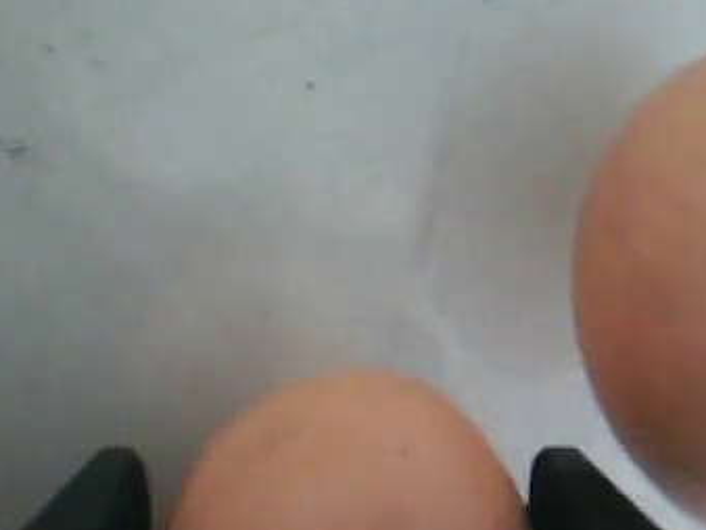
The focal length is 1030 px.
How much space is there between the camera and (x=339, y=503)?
9.5cm

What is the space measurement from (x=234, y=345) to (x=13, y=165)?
0.116 feet

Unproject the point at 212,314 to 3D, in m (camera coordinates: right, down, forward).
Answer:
(-0.018, 0.006, 0.131)

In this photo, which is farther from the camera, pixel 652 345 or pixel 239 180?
pixel 239 180

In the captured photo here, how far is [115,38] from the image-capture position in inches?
4.72

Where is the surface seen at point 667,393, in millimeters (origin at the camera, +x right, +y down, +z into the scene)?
(32, 13, 105)

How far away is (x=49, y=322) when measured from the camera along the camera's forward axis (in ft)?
0.41

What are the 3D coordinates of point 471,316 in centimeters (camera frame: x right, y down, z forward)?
(1.6, 0.7, 14.4)

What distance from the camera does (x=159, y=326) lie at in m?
0.13

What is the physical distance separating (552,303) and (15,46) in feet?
0.26

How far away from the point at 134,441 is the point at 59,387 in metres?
0.01

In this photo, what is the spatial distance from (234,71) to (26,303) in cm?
3.8

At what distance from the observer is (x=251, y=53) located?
0.414 ft

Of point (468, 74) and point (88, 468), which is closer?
point (88, 468)

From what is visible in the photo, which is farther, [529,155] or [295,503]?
[529,155]

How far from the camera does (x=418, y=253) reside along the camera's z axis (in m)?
0.14

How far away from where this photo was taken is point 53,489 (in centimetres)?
13.0

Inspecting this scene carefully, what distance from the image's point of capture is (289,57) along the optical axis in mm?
128

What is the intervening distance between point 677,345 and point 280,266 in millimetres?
52

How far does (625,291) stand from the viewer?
0.353 feet

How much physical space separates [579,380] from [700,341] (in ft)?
0.17
